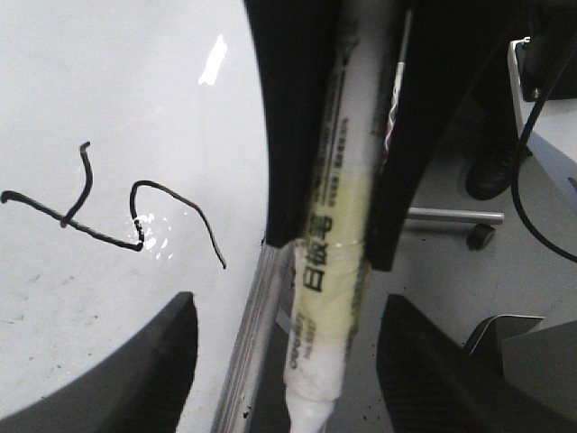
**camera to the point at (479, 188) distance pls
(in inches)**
Depth: 50 in.

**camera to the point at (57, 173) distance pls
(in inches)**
Depth: 9 in.

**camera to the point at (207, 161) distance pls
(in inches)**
Depth: 11 in.

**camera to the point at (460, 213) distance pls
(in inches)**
Depth: 49 in.

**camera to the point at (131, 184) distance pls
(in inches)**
Depth: 10 in.

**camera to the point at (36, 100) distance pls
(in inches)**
Depth: 10 in.

